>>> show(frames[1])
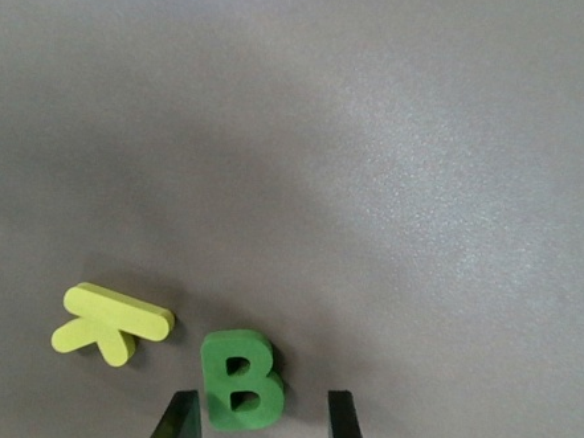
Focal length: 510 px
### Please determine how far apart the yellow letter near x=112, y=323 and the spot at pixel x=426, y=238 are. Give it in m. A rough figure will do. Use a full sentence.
A string stretched from the yellow letter near x=112, y=323 to the spot at pixel x=426, y=238 would measure 0.10 m.

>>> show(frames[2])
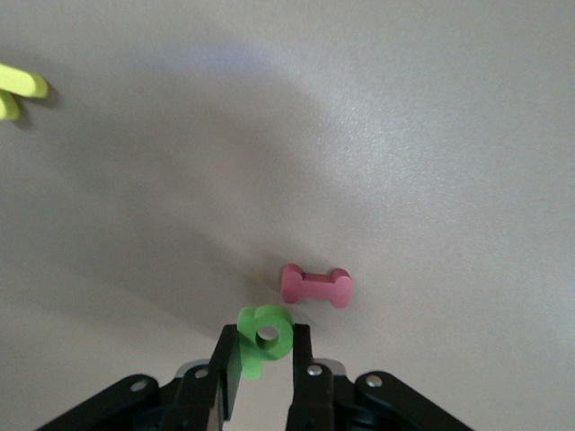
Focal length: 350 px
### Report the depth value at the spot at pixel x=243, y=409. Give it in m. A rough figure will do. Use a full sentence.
Relative to the camera, the spot at pixel x=243, y=409 sits at a depth of 0.18 m.

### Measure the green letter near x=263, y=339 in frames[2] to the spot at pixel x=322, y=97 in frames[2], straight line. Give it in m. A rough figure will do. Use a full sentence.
Measured in 3D, the distance from the green letter near x=263, y=339 in frames[2] to the spot at pixel x=322, y=97 in frames[2] is 0.11 m.

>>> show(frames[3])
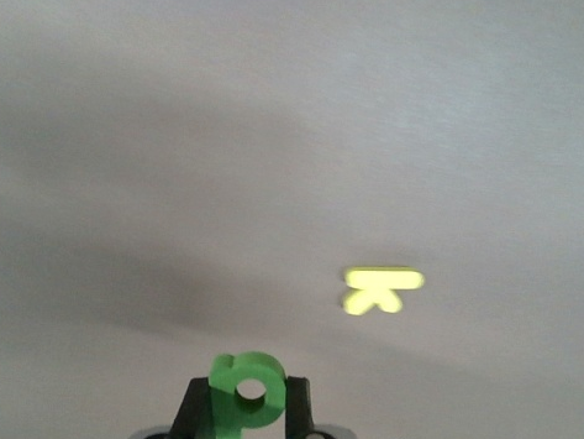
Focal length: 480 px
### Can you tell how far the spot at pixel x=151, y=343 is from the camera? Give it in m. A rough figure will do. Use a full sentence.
The camera depth at the spot at pixel x=151, y=343 is 0.23 m.

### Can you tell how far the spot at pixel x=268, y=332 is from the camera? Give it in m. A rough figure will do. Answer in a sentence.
The camera's distance to the spot at pixel x=268, y=332 comes out to 0.23 m.

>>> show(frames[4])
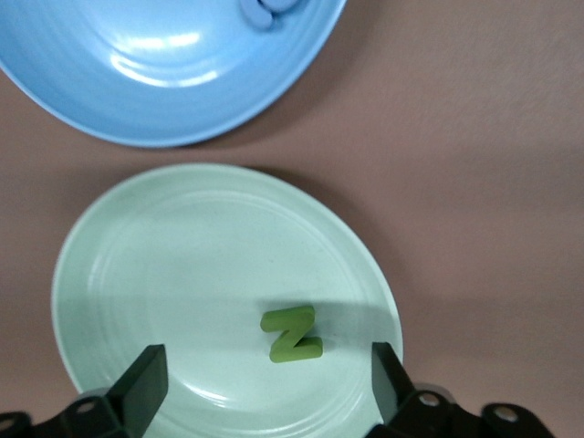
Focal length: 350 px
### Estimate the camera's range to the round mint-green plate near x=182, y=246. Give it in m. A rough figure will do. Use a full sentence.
The distance between the lens and the round mint-green plate near x=182, y=246 is 0.20 m.

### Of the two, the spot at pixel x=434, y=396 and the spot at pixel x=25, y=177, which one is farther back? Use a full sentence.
Of the spot at pixel x=434, y=396 and the spot at pixel x=25, y=177, the camera is farther from the spot at pixel x=25, y=177.

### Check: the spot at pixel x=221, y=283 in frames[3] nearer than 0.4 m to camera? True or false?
true

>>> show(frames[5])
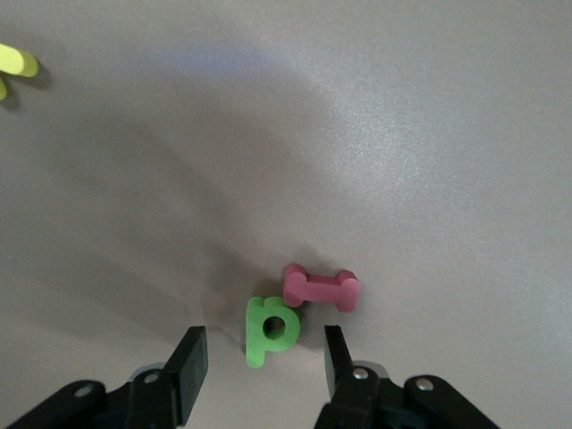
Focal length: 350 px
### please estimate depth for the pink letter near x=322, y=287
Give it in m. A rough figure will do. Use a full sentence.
From the lens, the pink letter near x=322, y=287 is about 0.15 m away.

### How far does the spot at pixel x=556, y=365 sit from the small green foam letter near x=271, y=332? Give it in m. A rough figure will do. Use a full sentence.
As the crow flies, the small green foam letter near x=271, y=332 to the spot at pixel x=556, y=365 is 0.14 m.

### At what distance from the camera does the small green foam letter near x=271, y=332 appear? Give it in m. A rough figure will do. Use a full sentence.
From the lens, the small green foam letter near x=271, y=332 is about 0.16 m away.

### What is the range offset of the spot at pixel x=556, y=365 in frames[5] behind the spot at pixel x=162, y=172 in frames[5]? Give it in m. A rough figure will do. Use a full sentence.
The depth gap between the spot at pixel x=162, y=172 in frames[5] and the farther spot at pixel x=556, y=365 in frames[5] is 0.03 m.

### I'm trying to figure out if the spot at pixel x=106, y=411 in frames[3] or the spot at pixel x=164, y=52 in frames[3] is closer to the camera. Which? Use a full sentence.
Comparing the spot at pixel x=106, y=411 in frames[3] and the spot at pixel x=164, y=52 in frames[3], the smaller distance from the camera belongs to the spot at pixel x=164, y=52 in frames[3].

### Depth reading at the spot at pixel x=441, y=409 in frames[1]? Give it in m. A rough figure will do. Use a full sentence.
From the look of it, the spot at pixel x=441, y=409 in frames[1] is 0.17 m from the camera.

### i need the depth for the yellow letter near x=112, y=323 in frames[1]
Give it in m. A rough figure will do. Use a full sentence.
Measured from the camera, the yellow letter near x=112, y=323 in frames[1] is 0.16 m away.

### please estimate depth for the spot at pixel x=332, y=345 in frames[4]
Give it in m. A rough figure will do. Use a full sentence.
The camera depth at the spot at pixel x=332, y=345 in frames[4] is 0.20 m.

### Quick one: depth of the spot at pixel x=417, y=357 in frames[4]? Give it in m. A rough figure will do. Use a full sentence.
Along the camera's viewing axis, the spot at pixel x=417, y=357 in frames[4] is 0.20 m out.

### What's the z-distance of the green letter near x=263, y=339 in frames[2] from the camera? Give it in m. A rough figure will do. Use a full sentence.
The camera is separated from the green letter near x=263, y=339 in frames[2] by 0.16 m.

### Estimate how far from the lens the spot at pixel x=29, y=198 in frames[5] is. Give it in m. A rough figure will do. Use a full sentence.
From where the picture was taken, the spot at pixel x=29, y=198 in frames[5] is about 0.14 m away.

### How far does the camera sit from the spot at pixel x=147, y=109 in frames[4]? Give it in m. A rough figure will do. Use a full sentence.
The estimated depth of the spot at pixel x=147, y=109 in frames[4] from the camera is 0.18 m.

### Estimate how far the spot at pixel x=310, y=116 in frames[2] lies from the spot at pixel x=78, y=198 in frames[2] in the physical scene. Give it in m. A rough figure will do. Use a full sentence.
Going straight from the spot at pixel x=78, y=198 in frames[2] to the spot at pixel x=310, y=116 in frames[2] covers 0.11 m.

